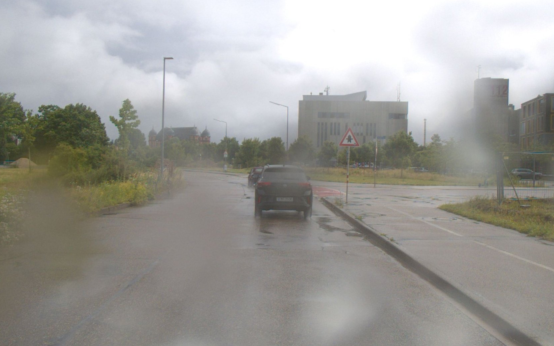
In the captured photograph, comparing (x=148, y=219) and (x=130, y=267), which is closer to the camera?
(x=130, y=267)

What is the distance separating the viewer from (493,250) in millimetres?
9461

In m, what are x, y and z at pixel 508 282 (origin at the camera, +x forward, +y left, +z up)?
(6.81, -2.96, -1.34)

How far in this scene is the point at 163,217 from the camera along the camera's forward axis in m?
15.8

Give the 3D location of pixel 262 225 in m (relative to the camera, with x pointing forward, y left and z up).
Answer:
(15.55, 0.43, -1.44)

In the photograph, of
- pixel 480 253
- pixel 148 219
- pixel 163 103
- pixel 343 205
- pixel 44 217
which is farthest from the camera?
pixel 163 103

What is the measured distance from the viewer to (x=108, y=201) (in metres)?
18.5

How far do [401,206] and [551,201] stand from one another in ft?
24.0

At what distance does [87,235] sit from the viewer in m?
11.9

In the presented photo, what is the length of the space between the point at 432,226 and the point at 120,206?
1119cm

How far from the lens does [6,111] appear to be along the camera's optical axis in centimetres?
2862

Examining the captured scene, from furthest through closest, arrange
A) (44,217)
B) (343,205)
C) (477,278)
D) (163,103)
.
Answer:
(163,103), (343,205), (44,217), (477,278)

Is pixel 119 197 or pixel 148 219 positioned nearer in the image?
pixel 148 219

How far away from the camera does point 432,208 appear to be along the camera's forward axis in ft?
60.8

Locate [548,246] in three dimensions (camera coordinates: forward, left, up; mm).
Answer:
(9969, -5107, -1324)

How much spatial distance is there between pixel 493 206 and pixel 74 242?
40.2 ft

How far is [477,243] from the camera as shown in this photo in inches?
406

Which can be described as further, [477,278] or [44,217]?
[44,217]

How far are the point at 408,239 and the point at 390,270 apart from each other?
9.35 feet

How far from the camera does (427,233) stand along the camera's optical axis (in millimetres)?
11547

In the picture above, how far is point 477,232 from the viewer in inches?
481

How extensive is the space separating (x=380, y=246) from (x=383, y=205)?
8643 mm

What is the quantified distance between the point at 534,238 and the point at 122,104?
3044 centimetres
